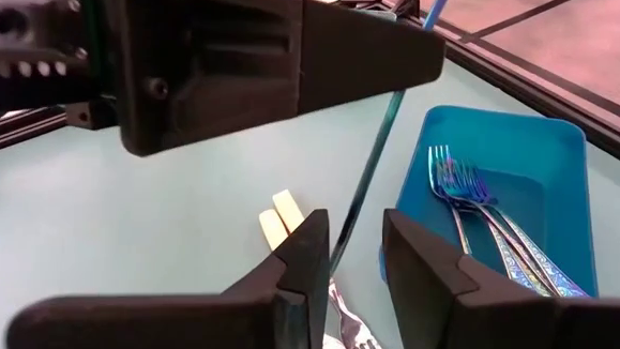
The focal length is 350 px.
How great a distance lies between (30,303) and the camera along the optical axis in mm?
334

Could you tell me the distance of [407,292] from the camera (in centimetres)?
8.4

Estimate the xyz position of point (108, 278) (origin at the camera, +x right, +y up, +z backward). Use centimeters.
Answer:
(-19.2, -10.0, -33.6)

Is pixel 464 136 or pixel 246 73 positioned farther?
pixel 464 136

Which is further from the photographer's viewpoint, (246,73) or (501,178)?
(501,178)

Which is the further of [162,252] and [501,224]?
[162,252]

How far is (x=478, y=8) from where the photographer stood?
7.474 feet

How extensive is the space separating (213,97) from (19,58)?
0.133 feet

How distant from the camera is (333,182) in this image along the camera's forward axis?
0.37 metres

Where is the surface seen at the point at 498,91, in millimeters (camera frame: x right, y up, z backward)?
(234, 103, -421)

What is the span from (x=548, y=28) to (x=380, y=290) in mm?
2347

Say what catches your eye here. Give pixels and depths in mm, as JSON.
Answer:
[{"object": "blue bin", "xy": [510, 183], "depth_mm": 329}]

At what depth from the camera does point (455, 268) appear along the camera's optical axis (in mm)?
67

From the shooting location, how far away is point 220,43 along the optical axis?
9.1 cm

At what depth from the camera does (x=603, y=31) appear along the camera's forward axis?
1855mm

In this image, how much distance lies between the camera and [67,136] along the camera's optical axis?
0.53m

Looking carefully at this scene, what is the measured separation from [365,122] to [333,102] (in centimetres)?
34.6

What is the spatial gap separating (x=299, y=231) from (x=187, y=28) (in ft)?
0.20
